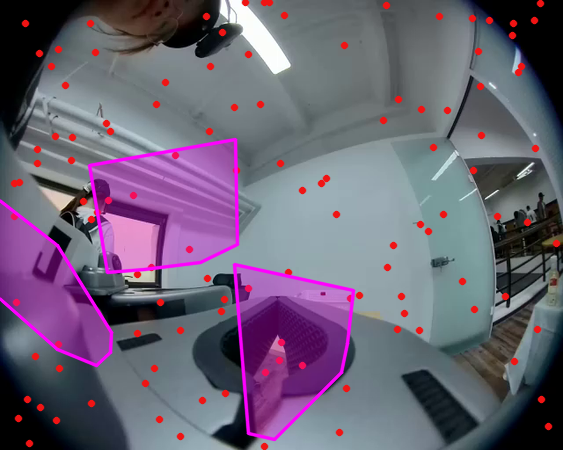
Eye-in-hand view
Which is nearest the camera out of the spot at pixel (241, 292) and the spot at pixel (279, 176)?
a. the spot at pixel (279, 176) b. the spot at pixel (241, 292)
b
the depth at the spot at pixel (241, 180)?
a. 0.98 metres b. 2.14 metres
b
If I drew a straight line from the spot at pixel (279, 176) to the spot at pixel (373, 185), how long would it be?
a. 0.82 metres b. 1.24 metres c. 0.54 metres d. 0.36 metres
b
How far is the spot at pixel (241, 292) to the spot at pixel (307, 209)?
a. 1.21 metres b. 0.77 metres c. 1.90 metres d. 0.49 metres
a
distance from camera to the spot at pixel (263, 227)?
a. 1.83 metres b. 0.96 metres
a
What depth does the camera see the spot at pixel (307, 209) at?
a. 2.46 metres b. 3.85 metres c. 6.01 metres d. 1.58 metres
d
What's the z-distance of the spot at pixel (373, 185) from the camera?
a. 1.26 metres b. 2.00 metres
a
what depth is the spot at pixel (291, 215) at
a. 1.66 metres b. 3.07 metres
a
